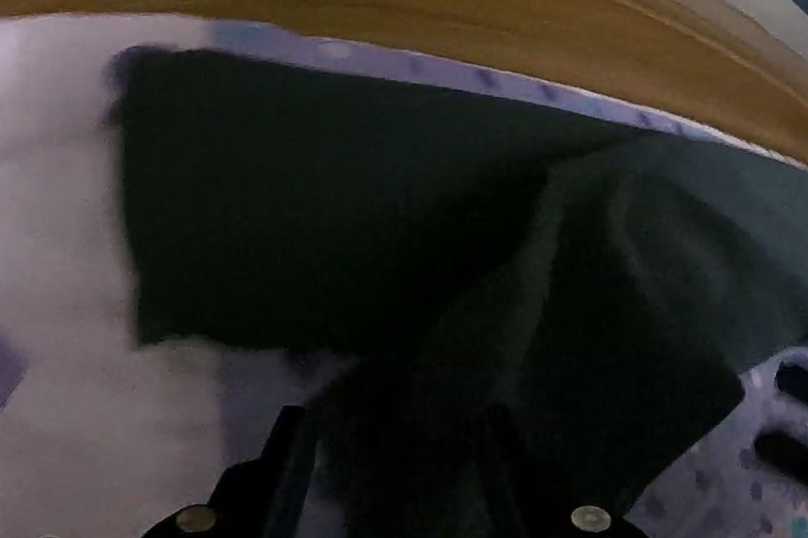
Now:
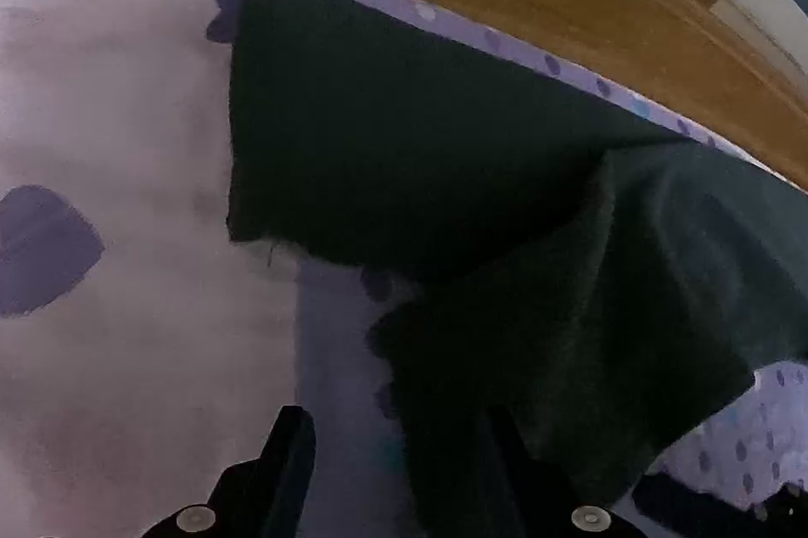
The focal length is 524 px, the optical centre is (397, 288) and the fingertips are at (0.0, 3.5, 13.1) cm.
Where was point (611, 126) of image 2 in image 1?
[559, 134]
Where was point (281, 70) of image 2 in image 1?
[175, 151]
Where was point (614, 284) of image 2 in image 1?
[576, 312]
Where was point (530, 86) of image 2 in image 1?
[462, 109]
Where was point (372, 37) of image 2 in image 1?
[275, 92]
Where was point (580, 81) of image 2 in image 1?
[520, 92]
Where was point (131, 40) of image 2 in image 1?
[31, 142]
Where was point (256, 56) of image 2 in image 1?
[150, 138]
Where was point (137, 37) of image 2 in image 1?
[36, 139]
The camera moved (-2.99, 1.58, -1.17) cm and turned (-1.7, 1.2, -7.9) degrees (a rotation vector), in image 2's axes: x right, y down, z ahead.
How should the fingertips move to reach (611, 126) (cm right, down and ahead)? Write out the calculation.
Same point in image 1: (559, 134)
Lens distortion: too large to triangulate
Depth by eye ≈ 24.7 cm
Right of the camera ≈ 11.2 cm
Down from the camera ≈ -8.4 cm
Offset = (right, down, depth) − fingertips = (11.2, -8.4, 24.7) − (0.0, 3.5, 13.1) = (11.2, -11.9, 11.6) cm
Would the fingertips close on that exact spot? no
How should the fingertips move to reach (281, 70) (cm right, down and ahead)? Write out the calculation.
Same point in image 1: (175, 151)
Lens distortion: too large to triangulate
Depth by eye ≈ 17.8 cm
Right of the camera ≈ -4.3 cm
Down from the camera ≈ -8.0 cm
Offset = (right, down, depth) − fingertips = (-4.3, -8.0, 17.8) − (0.0, 3.5, 13.1) = (-4.3, -11.5, 4.7) cm
Would the fingertips close on that exact spot? no
